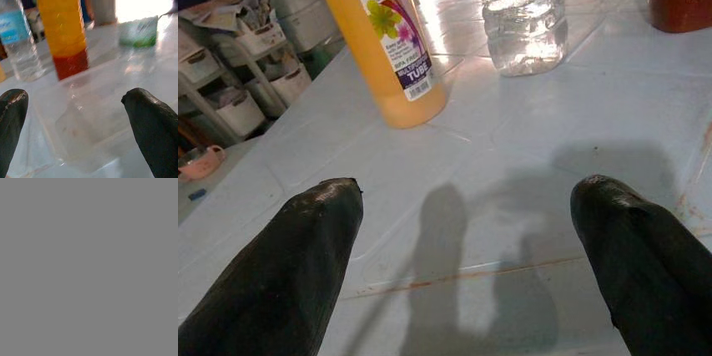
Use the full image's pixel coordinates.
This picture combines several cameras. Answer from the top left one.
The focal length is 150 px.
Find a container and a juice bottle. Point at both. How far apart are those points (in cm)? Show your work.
Container: at (85, 122), depth ≈ 18.3 cm
Juice bottle: at (65, 36), depth ≈ 23.0 cm
Gap across the image ≈ 12.3 cm
Depth gap = 23.0 − 18.3 = 4.7 cm
Total distance = √(gap across the image² + depth gap²) = √(12.3² + 4.7²) = 13.2 cm
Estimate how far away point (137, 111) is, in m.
0.084
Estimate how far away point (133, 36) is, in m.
0.242
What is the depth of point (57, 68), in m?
0.259
